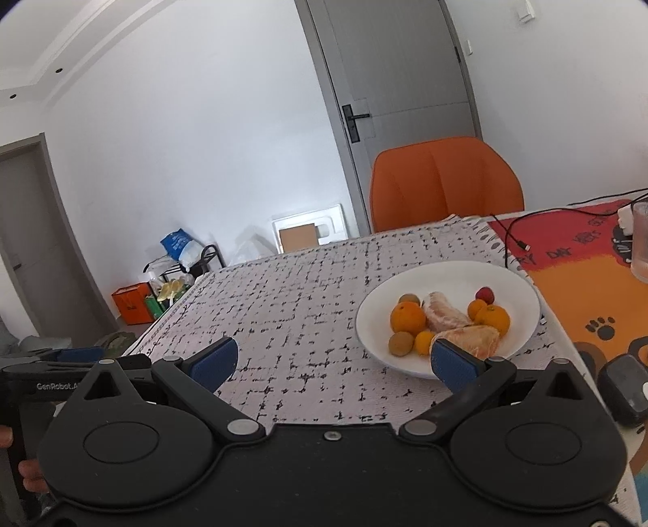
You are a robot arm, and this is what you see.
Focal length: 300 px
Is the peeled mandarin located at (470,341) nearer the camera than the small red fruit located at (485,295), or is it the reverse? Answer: the peeled mandarin
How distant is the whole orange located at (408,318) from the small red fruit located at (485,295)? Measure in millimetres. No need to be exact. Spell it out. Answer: one hundred millimetres
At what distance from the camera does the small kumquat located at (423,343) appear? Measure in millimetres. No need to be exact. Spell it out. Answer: two hundred ninety millimetres
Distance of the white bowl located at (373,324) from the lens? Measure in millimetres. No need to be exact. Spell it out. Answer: three hundred thirty-four millimetres
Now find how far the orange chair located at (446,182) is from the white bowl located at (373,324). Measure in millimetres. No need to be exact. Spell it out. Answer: six hundred eighty-two millimetres
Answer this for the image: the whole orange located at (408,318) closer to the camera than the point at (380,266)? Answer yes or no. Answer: yes
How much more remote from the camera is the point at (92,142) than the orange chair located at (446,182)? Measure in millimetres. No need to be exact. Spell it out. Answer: nine hundred nineteen millimetres
